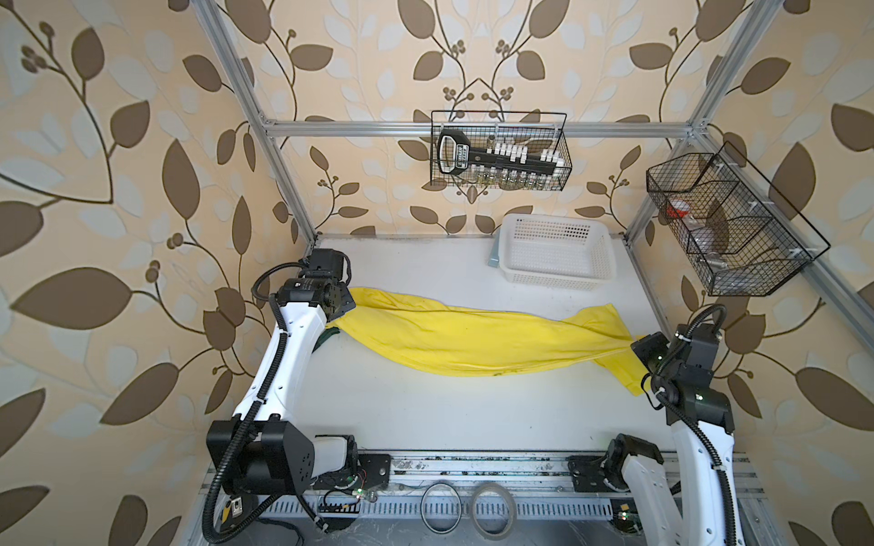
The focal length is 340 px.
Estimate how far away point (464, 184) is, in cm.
112.8
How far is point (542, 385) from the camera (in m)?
0.842
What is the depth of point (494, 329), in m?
0.954
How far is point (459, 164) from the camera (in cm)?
89.0
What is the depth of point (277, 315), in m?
0.495
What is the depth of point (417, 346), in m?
0.890
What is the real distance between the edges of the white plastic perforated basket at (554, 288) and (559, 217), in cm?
26.9
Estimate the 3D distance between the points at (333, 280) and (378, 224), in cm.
62.9
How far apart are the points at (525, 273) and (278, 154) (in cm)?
82.6
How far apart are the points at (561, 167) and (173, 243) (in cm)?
87.4
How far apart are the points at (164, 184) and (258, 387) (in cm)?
48.2
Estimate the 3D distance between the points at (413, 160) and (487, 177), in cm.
25.8
